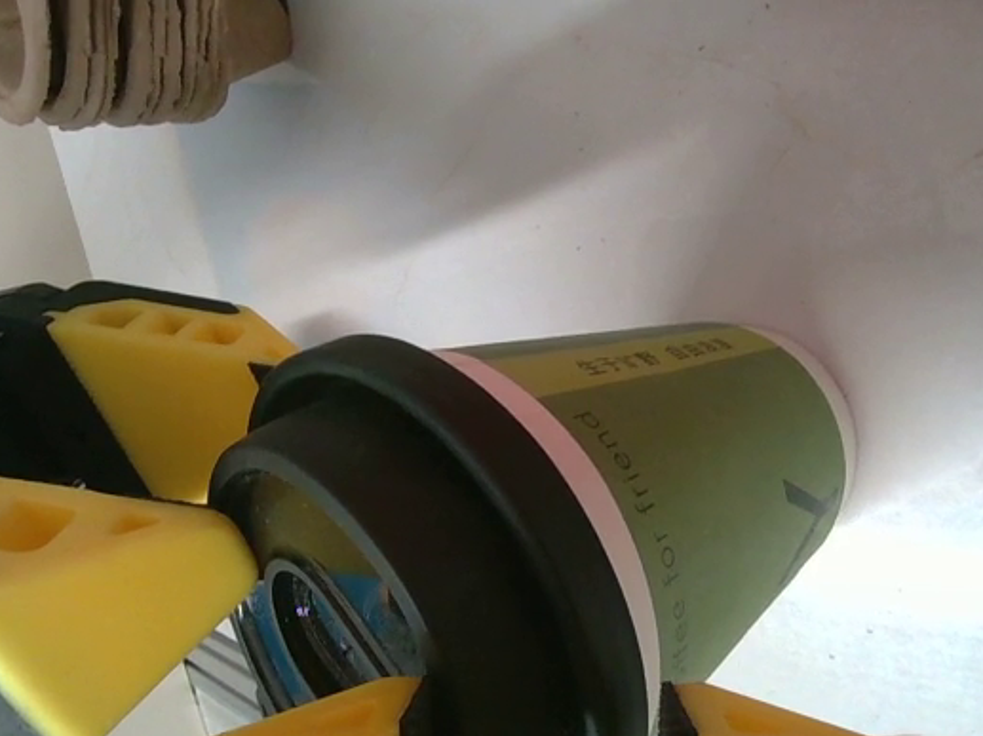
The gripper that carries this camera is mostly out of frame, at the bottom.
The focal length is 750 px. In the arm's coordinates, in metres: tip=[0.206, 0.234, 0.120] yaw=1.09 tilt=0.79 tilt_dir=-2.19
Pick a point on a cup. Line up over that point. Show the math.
Cup: at (717, 468)
Spot straight below the gripper: (552, 716)
Error right in the picture ≈ -0.008 m (as if seen from straight overhead; perspective puts the point's pixel right of the landing spot)
Error up in the picture ≈ 0.017 m
Picture right, in the arm's axes = (cos(yaw), sin(yaw)) = (cos(1.09), sin(1.09)) = (0.462, 0.887)
Picture up, in the arm's axes = (-sin(yaw), cos(yaw)) = (-0.887, 0.462)
Move = error right × picture right + error up × picture up = -0.008 × (0.462, 0.887) + 0.017 × (-0.887, 0.462) = (-0.019, 0.001) m
Target = tip + move = (0.206, 0.234) + (-0.019, 0.001) = (0.187, 0.235) m
Length of the move = √((-0.019)² + 0.001²) = 0.019 m
Lined up already (within 0.02 m)? 0.019 < 0.02, so yes
